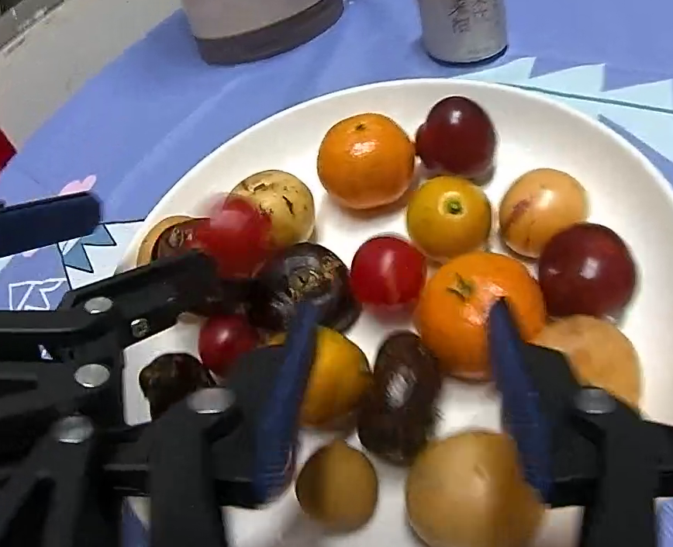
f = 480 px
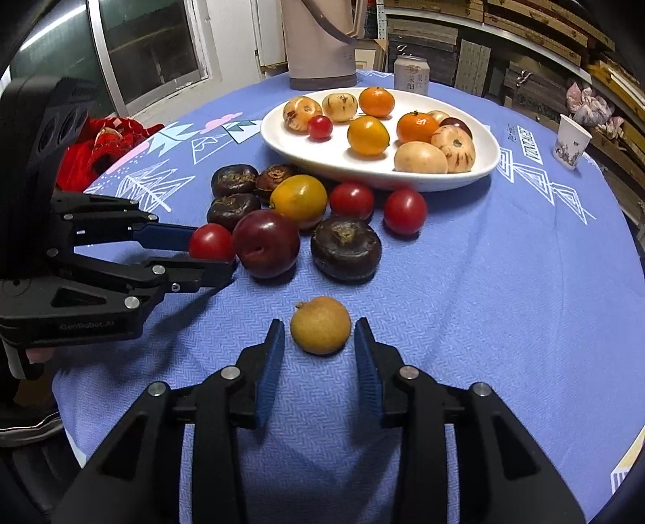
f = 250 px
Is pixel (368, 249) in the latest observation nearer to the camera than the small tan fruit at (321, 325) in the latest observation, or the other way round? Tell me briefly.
That's the small tan fruit at (321, 325) in the latest observation.

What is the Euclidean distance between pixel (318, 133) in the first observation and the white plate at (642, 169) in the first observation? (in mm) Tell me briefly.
Roughly 172 millimeters.

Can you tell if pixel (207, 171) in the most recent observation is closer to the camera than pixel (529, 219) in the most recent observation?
no

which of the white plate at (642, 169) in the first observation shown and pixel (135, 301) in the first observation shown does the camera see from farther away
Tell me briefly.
The more distant is the white plate at (642, 169) in the first observation shown.

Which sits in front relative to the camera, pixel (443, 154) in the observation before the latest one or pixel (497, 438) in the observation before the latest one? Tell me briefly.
That would be pixel (497, 438) in the observation before the latest one.

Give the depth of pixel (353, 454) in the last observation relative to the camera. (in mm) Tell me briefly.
Pixel (353, 454) in the last observation sits about 88 millimeters away.

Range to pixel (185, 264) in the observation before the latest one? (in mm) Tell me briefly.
140 millimeters or so.

